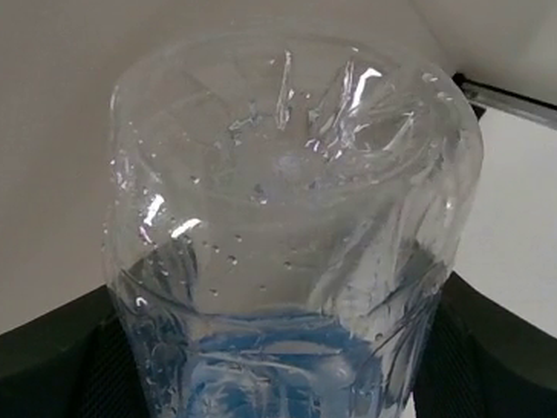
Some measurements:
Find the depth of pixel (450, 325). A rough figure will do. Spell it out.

ninety-two millimetres

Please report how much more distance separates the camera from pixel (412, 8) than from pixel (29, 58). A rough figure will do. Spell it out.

two hundred nine millimetres

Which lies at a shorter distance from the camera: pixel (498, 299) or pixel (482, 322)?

pixel (482, 322)

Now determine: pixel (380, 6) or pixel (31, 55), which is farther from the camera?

pixel (380, 6)

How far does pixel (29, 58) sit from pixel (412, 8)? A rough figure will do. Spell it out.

four hundred twenty-four millimetres

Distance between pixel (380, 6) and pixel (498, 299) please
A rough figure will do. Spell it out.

three hundred forty-three millimetres

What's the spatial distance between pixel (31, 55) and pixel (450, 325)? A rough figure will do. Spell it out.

four hundred sixty-one millimetres

